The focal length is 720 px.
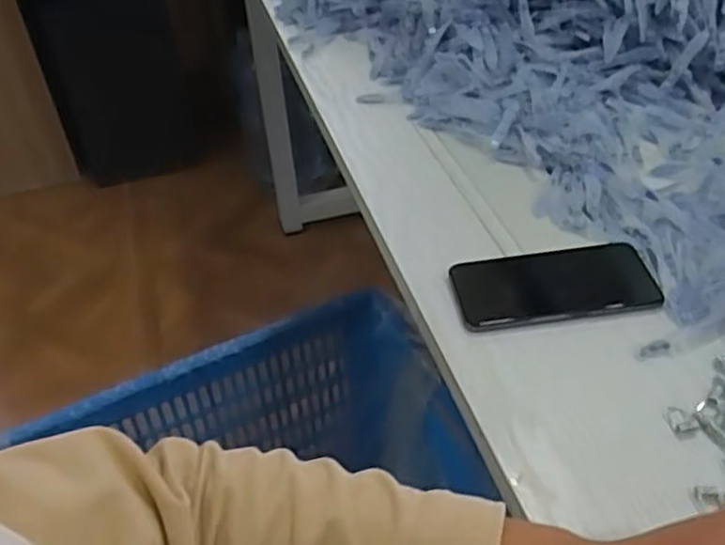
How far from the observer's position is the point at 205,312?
1640 mm

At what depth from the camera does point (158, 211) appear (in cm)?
178.0

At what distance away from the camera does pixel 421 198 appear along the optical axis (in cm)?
69.6

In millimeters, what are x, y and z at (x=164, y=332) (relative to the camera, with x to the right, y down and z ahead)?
(-449, 136, 1640)

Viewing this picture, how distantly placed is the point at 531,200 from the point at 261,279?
1.074m

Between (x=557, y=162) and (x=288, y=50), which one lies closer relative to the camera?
(x=557, y=162)

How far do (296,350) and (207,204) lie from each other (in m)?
0.822

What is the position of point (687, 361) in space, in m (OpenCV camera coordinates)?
(0.234, 0.064, 0.519)

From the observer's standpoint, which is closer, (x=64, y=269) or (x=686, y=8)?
(x=686, y=8)

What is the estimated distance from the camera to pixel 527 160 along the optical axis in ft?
2.358

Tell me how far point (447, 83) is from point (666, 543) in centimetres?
57.4

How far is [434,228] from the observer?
2.137 feet

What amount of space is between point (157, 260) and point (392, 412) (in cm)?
91.6

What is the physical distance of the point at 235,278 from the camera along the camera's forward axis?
5.491ft

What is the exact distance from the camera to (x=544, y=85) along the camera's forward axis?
0.779 meters

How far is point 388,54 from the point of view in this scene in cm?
89.1

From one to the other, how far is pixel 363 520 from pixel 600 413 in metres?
0.197

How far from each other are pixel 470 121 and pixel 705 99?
0.832 ft

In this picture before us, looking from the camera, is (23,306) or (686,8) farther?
(23,306)

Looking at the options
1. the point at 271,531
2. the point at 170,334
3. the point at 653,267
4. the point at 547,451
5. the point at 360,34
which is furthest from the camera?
the point at 170,334

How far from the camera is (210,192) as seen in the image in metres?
1.816

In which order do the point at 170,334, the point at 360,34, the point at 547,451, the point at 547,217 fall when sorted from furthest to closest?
the point at 170,334 → the point at 360,34 → the point at 547,217 → the point at 547,451

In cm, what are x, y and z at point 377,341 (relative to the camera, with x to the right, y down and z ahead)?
(2.0, 9.7, 101.3)
